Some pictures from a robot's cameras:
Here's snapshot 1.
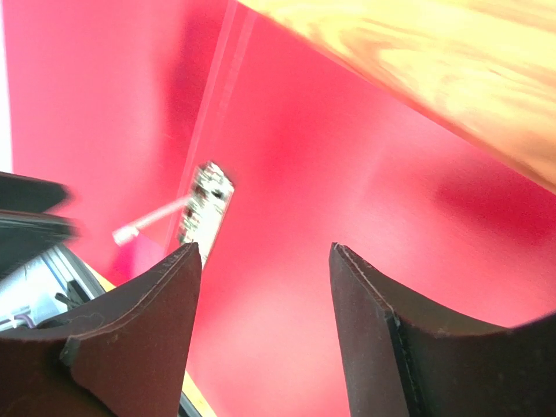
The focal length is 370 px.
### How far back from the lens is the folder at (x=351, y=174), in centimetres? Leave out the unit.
20.4

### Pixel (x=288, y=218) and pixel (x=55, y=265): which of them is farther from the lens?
pixel (x=55, y=265)

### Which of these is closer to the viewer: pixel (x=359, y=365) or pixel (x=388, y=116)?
pixel (x=359, y=365)

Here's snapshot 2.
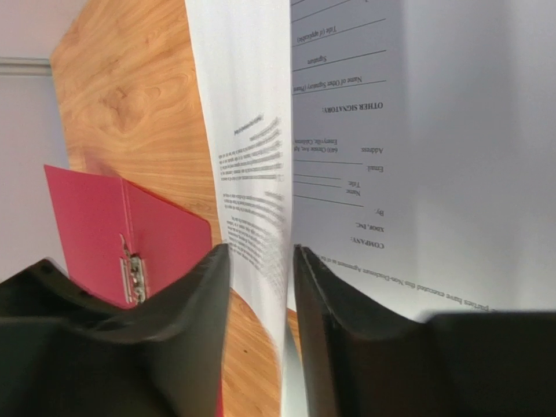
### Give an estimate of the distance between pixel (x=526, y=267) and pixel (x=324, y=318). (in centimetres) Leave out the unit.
10.9

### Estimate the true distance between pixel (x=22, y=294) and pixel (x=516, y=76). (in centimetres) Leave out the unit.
29.4

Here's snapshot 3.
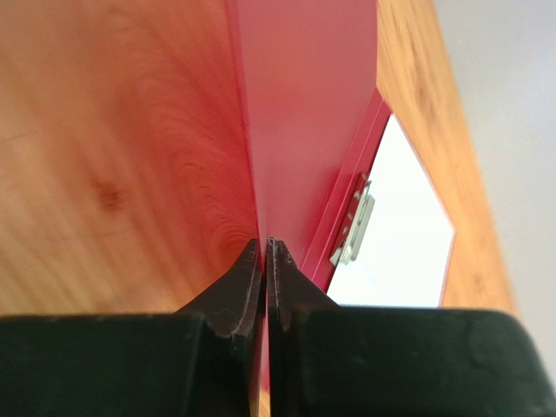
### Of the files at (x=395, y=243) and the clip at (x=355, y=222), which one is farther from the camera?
files

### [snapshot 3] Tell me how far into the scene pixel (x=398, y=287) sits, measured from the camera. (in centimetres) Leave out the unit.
38.1

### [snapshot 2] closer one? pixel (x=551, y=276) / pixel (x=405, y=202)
pixel (x=551, y=276)

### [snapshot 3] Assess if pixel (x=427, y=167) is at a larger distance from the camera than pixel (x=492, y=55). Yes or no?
no

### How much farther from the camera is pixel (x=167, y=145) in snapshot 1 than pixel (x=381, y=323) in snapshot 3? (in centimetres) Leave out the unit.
27.6

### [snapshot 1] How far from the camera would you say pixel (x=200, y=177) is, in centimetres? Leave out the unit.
28.9

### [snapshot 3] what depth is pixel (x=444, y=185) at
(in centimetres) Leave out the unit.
51.0

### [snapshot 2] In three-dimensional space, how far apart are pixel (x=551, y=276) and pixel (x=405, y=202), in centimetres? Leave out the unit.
6.2

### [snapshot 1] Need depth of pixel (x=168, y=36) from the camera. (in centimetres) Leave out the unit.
27.7

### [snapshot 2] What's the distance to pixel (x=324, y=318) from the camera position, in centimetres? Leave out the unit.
7.5

